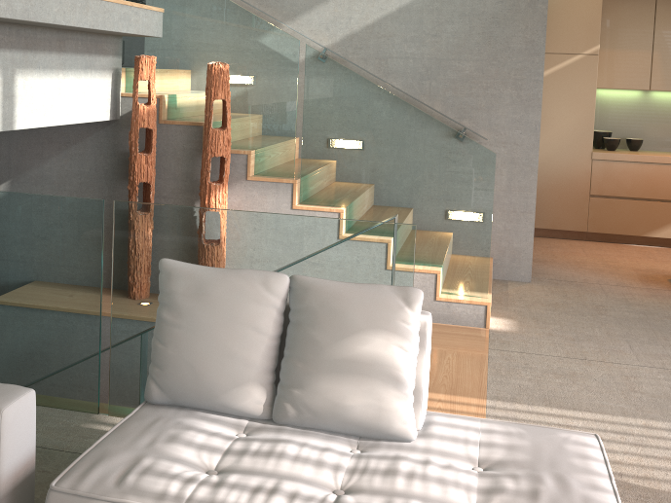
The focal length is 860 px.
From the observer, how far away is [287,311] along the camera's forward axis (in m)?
3.14

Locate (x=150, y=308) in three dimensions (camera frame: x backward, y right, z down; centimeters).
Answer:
(-382, -82, 25)

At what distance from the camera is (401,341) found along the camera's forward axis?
9.55 ft

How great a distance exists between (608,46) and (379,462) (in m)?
6.97

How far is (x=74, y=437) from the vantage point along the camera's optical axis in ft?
12.2

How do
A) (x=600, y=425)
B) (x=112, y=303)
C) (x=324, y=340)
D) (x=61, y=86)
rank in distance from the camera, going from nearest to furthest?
(x=324, y=340) < (x=112, y=303) < (x=600, y=425) < (x=61, y=86)

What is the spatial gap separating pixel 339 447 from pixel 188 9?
12.3ft

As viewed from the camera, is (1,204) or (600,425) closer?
(1,204)

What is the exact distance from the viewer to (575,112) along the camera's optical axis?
8.58 metres

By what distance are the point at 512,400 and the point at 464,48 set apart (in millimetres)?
3220

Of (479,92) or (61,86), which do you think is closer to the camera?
(61,86)

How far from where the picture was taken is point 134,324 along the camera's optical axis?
385cm

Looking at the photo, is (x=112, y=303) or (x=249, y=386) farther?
(x=112, y=303)

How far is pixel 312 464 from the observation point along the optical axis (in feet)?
8.85

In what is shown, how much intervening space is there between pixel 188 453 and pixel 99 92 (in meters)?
3.39

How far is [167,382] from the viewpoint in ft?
9.96

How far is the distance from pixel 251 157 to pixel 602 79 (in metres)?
4.54

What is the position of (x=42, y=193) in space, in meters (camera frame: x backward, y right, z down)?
(-6.05, -2.09, -0.41)

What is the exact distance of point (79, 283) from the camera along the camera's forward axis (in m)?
3.86

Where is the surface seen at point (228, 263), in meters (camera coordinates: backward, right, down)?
(-3.71, -0.46, 0.05)

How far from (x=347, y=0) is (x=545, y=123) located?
2848 mm

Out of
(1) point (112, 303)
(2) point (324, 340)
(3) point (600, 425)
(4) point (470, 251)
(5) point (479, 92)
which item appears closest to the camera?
(2) point (324, 340)

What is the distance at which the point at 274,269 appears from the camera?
368 centimetres
